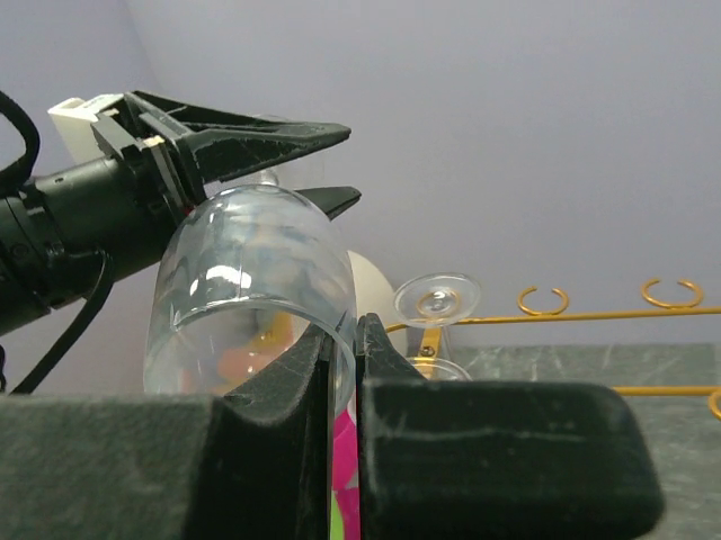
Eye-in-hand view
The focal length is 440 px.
Which one is more distant from the lens: point column 555, row 413 or point column 488, row 132?
Point column 488, row 132.
Which one is more distant from the lens: point column 117, row 331 or point column 108, row 219?
Point column 117, row 331.
Which one is more distant from the lens: point column 355, row 72 or point column 233, row 215?
Point column 355, row 72.
Judging from the image, how far is point column 355, row 72 from point column 117, row 331?
50.3 centimetres.
At what distance from the camera does point column 349, row 361 appear?
13.2 centimetres.
Between point column 555, row 413 and point column 108, row 219, what's the distance?
20.6 centimetres.
